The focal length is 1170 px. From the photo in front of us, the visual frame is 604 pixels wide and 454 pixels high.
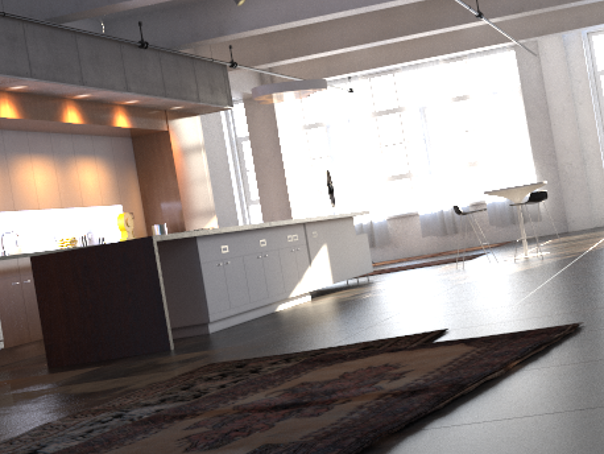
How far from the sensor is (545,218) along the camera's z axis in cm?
2240

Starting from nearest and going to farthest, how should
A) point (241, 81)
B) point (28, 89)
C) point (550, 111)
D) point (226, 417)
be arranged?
point (226, 417) < point (28, 89) < point (241, 81) < point (550, 111)

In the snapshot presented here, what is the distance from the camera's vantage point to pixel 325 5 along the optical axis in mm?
14806

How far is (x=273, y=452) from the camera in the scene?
403 cm

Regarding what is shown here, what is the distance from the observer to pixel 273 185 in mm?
21153

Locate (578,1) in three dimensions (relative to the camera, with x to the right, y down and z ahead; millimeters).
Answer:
(4001, -3275, 16605)

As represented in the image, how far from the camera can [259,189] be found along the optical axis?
69.7ft

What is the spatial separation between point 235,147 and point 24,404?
17.1 metres

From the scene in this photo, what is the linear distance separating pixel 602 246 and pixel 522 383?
10338 millimetres

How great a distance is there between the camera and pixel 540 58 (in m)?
22.3

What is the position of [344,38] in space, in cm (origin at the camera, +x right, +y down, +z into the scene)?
(65, -285, 1774)

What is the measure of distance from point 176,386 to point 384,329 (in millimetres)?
1979

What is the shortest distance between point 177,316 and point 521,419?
7.39 meters

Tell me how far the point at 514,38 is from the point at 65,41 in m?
8.46

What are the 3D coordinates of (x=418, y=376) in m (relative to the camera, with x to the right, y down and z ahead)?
(0.53, 0.68, 5.28)

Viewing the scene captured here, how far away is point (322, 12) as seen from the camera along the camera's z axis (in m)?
14.8

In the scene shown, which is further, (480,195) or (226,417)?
(480,195)

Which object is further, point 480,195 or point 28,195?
point 480,195

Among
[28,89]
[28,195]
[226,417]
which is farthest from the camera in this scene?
[28,195]

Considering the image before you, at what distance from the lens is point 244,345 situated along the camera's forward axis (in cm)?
910

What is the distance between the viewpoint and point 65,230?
14.6m

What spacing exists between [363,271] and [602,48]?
8.99 meters

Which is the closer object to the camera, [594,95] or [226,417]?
[226,417]
